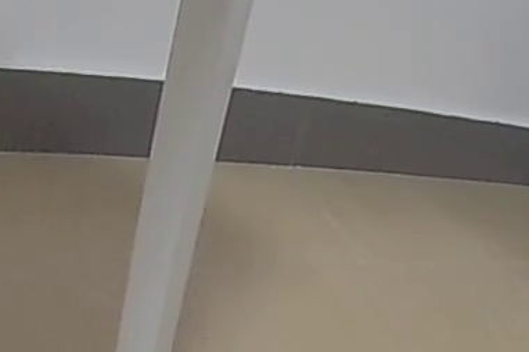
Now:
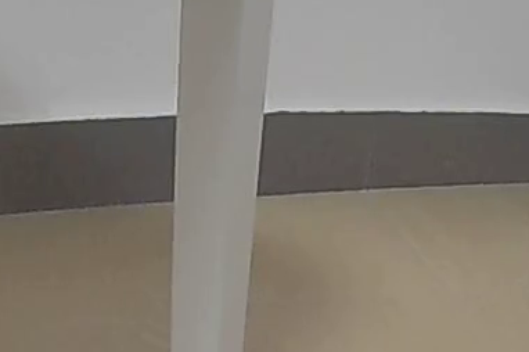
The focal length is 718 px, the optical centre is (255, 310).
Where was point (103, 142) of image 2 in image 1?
[62, 94]
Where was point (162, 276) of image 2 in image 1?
[105, 223]
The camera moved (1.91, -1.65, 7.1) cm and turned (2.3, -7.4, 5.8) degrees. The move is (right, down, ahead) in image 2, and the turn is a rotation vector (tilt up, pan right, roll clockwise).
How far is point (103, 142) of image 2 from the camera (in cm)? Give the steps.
In image 1: (62, 94)
Lens distortion: too large to triangulate
Depth ≈ 67.7 cm
